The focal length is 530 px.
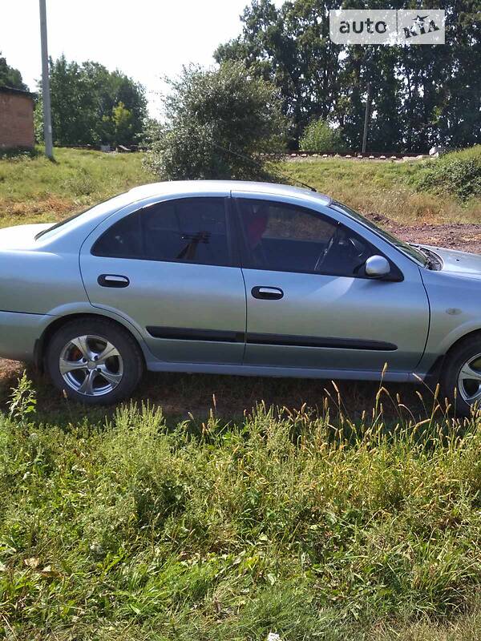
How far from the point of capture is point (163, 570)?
2551 mm

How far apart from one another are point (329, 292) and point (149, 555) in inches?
87.8

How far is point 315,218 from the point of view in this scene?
4.17 meters

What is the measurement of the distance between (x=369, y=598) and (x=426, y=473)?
0.88m

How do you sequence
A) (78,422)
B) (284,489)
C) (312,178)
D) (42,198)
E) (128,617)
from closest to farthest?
1. (128,617)
2. (284,489)
3. (78,422)
4. (42,198)
5. (312,178)

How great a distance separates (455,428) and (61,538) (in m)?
2.60

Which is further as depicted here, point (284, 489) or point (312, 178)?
point (312, 178)

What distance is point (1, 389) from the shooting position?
14.6ft

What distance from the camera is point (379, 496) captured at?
117 inches

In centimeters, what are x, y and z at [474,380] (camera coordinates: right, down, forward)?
(181, 46, 411)

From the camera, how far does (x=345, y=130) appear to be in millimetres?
59500

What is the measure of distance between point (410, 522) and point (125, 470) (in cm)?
160

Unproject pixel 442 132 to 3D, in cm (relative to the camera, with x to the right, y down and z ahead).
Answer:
(2048, -1902, 5378)

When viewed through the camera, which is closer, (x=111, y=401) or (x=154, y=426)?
(x=154, y=426)

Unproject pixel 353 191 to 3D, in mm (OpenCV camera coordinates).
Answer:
(4062, -4669, 19172)

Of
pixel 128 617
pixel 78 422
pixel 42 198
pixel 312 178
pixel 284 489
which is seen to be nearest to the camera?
pixel 128 617

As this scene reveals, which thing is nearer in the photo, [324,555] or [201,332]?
[324,555]

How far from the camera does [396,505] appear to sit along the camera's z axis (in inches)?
117

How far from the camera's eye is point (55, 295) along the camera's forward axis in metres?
3.98

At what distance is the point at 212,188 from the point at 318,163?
22660 millimetres

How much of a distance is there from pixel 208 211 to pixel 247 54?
6293cm

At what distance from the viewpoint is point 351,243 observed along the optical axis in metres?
4.13

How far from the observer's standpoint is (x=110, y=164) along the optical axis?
76.8 ft
